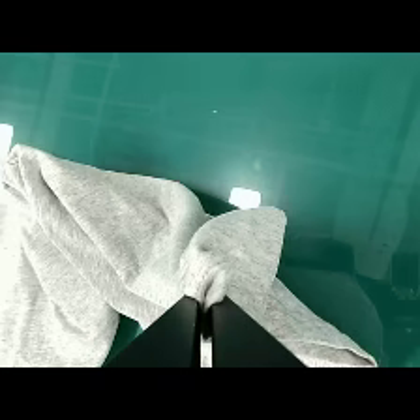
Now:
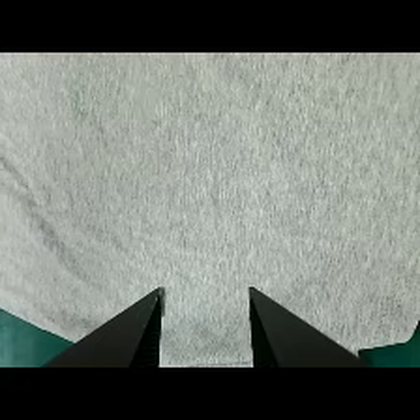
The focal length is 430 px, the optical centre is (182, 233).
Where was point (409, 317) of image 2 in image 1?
out of view
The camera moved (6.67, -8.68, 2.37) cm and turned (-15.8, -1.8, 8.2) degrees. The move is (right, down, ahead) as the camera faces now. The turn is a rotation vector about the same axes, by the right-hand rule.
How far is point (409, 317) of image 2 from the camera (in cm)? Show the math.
Match in image 1: out of view, so can't triangulate
Estimated depth ≈ 27.6 cm
